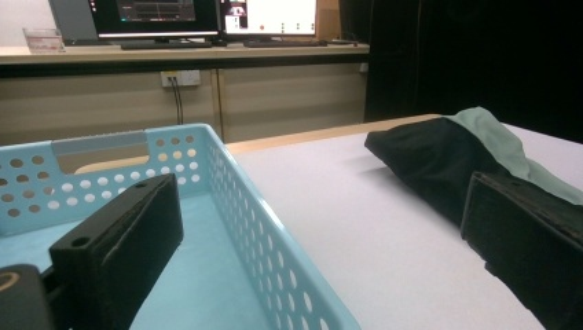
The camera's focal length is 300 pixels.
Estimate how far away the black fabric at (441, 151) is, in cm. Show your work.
Physical size ~ 9.6 cm
Opposite edges: (408, 186), (464, 128)
Size in pixels = sqrt((464 - 408)**2 + (186 - 128)**2) = 81 px
Distance = focal length * physical size / size in pixels = 300 * 9.6 / 81 = 35.6 cm
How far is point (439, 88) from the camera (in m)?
1.51
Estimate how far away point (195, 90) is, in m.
1.42
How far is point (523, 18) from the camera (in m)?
1.16
